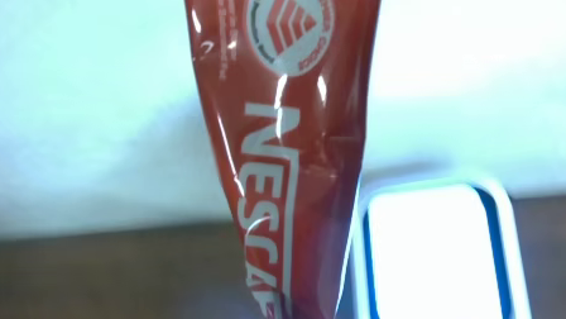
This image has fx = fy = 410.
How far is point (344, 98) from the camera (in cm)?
7.6
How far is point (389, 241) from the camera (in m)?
0.233
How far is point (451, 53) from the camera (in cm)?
22.4
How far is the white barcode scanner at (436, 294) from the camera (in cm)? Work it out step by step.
Actual size ≈ 8.7 cm
Endpoints: (355, 301), (525, 287)
Size in pixels = √((525 - 355)² + (301 - 287)²) = 171 px
Depth = focal length · actual size / size in pixels = 410 · 8.7 / 171 = 20.9 cm
